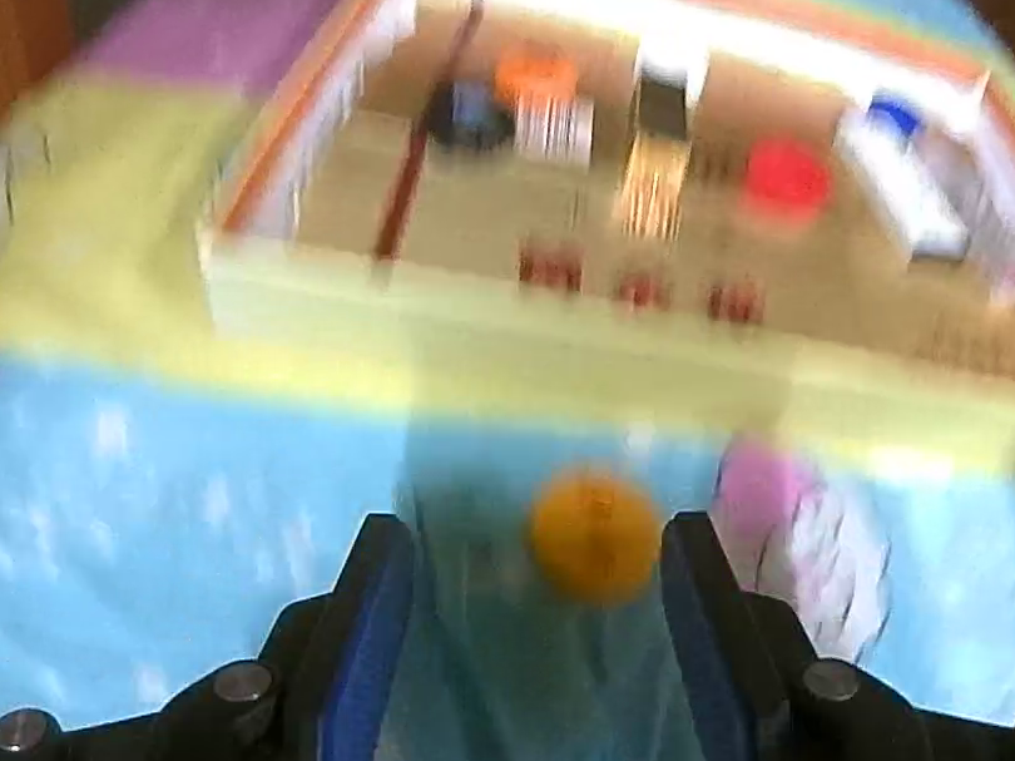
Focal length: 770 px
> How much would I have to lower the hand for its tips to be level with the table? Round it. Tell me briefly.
The tips are 3 cm up.
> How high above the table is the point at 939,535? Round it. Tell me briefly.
It's 0 cm up.
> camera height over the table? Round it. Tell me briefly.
It's 15 cm up.
